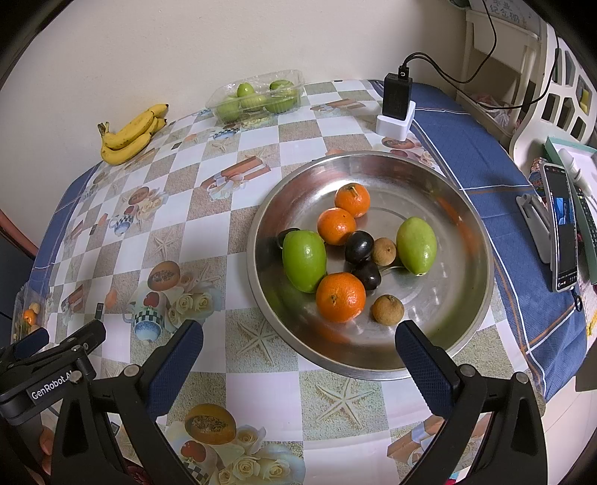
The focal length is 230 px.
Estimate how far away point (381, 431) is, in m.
0.129
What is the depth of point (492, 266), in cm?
15.3
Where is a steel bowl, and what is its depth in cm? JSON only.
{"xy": [446, 302], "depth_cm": 17.8}
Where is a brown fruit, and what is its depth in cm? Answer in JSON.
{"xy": [388, 309], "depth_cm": 17.3}
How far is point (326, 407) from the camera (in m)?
0.153
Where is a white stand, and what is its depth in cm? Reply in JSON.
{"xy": [388, 127], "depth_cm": 28.4}
